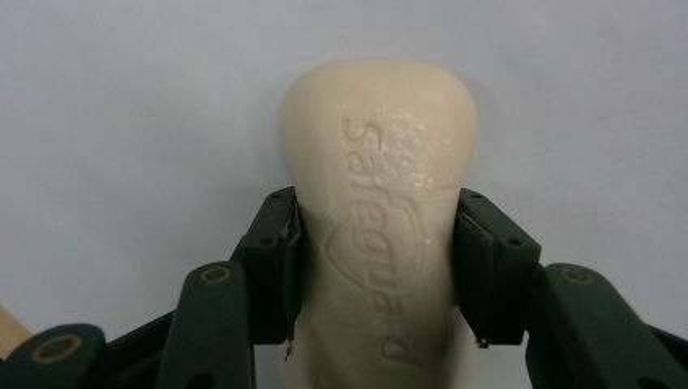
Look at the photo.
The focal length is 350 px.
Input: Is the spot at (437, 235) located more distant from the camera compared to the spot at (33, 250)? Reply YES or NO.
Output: NO
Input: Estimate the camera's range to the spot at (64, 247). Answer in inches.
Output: 4.6
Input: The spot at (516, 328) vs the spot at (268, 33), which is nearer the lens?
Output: spot at (516, 328)
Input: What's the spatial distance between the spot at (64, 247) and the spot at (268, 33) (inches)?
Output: 3.9
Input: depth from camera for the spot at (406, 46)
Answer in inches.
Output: 4.5
